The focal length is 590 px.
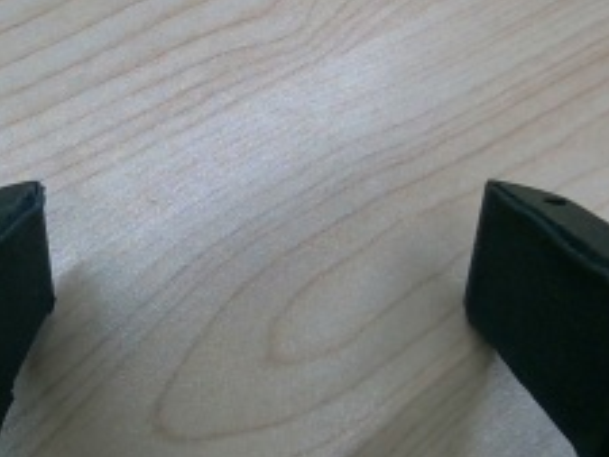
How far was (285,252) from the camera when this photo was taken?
109 millimetres

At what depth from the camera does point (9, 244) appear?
0.073 meters

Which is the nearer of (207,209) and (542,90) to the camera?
(207,209)

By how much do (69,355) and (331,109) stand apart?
2.79 inches

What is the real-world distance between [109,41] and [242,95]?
3.2 centimetres

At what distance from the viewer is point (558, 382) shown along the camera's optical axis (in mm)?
79

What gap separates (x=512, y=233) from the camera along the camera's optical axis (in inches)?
3.36

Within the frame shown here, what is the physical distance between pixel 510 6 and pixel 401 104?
0.040 metres

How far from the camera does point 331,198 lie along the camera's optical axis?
11.5 cm

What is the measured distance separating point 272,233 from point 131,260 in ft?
0.087

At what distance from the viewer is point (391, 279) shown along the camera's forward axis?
0.359 feet

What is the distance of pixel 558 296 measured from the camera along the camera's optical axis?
7.8cm

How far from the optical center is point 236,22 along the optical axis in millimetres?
131

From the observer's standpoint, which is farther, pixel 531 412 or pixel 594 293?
pixel 531 412

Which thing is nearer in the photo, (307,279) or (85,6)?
(307,279)

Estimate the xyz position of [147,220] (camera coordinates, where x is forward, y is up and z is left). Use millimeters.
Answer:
(108, 2, 30)

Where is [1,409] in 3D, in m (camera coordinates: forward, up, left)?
(0.072, -0.024, 0.039)

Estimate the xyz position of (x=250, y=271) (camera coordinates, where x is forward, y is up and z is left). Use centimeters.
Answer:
(10.6, -0.8, 1.0)

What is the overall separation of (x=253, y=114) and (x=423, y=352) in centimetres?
5.7

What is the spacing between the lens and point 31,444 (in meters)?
0.088

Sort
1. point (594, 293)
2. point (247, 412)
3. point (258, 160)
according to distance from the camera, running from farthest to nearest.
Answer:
point (258, 160) → point (247, 412) → point (594, 293)

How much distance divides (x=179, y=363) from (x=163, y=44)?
0.070 metres

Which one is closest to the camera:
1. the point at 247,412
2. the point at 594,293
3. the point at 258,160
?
the point at 594,293
